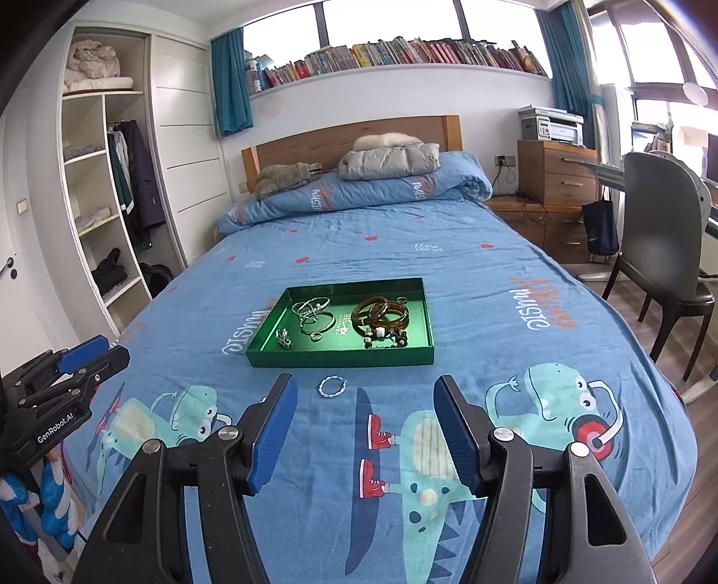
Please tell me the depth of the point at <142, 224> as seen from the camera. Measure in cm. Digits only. 112.3
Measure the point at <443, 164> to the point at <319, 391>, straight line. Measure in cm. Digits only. 140.5
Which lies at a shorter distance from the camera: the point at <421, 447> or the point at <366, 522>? point at <366, 522>
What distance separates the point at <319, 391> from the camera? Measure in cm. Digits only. 37.3
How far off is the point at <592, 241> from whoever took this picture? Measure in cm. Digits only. 124.4
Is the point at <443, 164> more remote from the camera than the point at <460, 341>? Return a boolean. True
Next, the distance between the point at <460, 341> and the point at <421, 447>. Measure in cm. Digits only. 19.4
